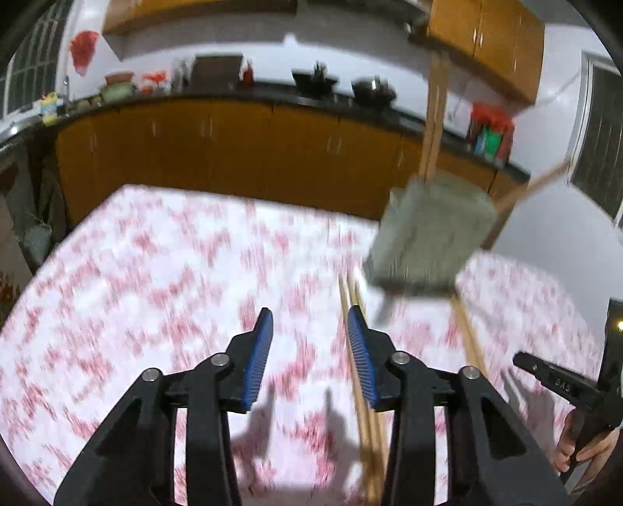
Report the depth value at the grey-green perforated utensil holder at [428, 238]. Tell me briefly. From the lens, the grey-green perforated utensil holder at [428, 238] is about 243 millimeters away.
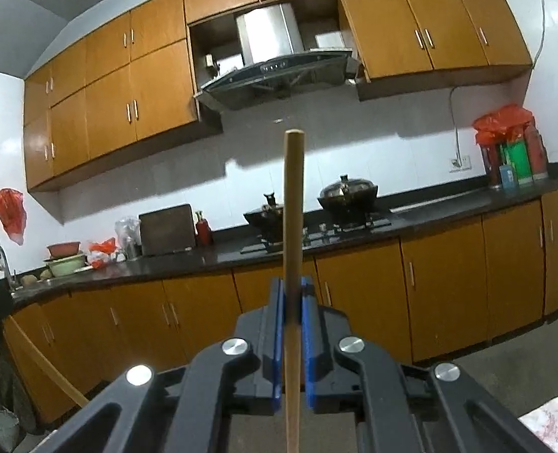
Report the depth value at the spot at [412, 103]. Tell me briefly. From the lens, the spot at [412, 103] is about 1732 millimeters away.
